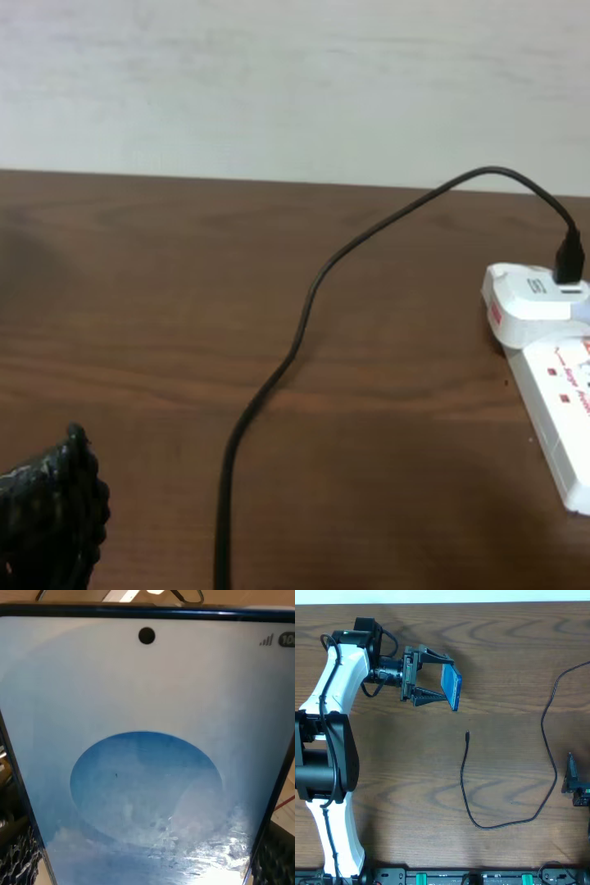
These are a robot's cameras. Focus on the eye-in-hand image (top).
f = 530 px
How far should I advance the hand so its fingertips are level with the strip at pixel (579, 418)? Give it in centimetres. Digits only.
16
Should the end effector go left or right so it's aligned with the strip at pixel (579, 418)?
right
